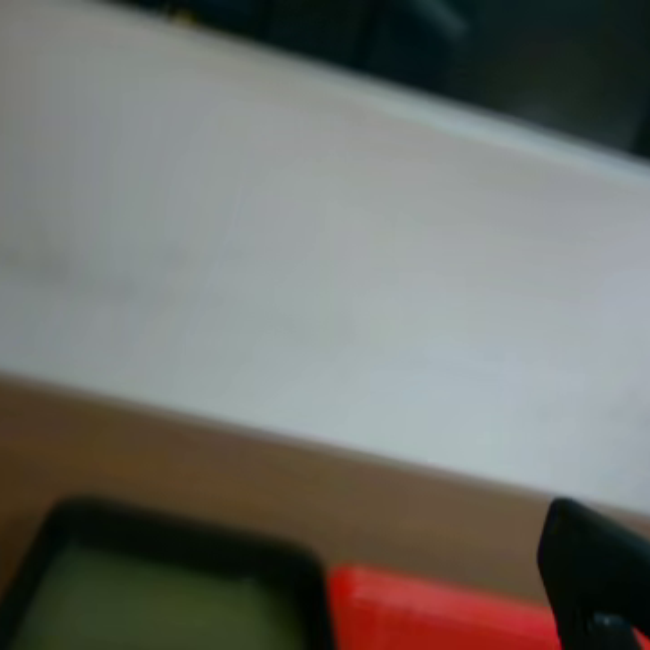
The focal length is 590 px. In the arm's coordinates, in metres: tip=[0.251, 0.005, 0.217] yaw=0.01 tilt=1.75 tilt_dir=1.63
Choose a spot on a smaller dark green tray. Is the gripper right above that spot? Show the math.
Smaller dark green tray: at (167, 587)
Spot straight below the gripper: below the image
Error right in the image ≈ 0.000 m
Error up in the image ≈ 0.246 m
Image right, in the arm's axes = (cos(yaw), sin(yaw)) = (cos(0.01), sin(0.01)) = (1.000, 0.010)
Image up, in the arm's axes = (-sin(yaw), cos(yaw)) = (-0.010, 1.000)
Move = error right × image right + error up × image up = 0.000 × (1.000, 0.010) + 0.246 × (-0.010, 1.000) = (-0.002, 0.246) m
Target = tip + move = (0.251, 0.005) + (-0.002, 0.246) = (0.249, 0.251) m
Length of the move = √((-0.002)² + 0.246²) = 0.246 m
Lined up (within 0.02 m)? 0.246 ≥ 0.02, so no
